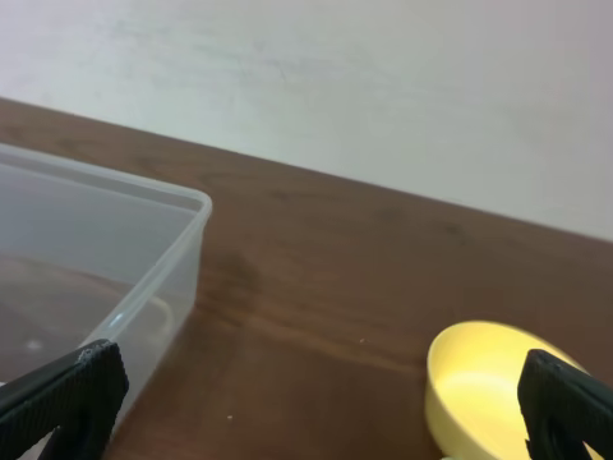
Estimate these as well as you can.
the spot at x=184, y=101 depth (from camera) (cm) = 60.3
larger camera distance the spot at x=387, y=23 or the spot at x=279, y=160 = spot at x=279, y=160
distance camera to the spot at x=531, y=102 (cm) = 50.9
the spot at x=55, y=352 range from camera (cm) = 28.6
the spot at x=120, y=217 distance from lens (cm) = 31.7
